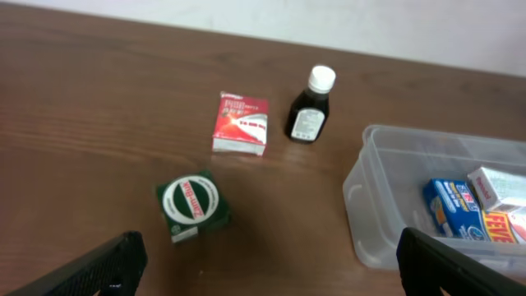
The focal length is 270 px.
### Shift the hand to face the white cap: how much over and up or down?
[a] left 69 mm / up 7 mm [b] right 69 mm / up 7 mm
b

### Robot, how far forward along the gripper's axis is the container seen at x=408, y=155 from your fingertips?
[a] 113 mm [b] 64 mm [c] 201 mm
c

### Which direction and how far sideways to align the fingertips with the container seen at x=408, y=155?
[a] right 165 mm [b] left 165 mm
a

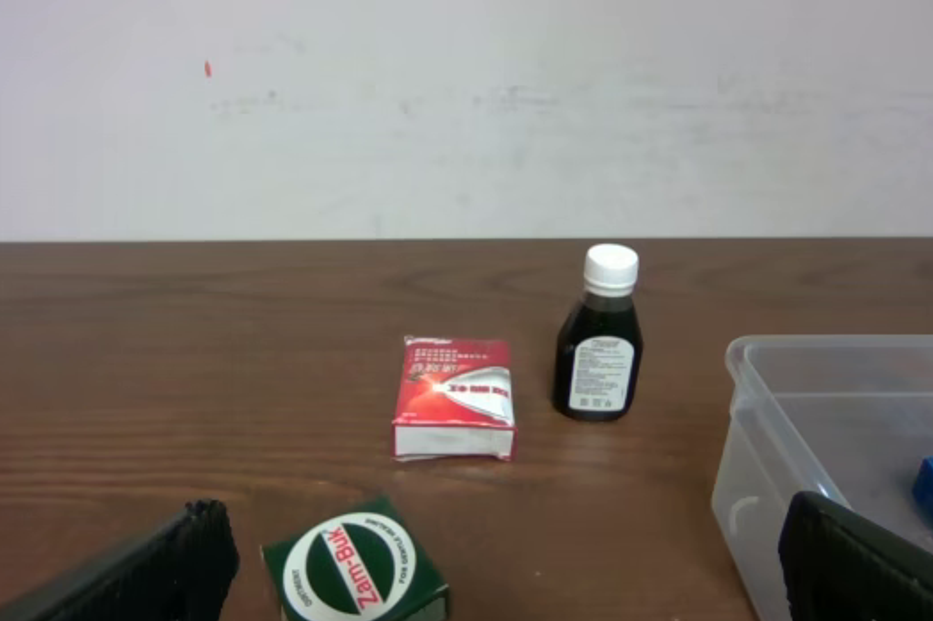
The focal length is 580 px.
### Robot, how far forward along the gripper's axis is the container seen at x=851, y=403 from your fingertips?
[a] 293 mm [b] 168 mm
b

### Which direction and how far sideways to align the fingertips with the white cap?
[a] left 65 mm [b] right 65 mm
b

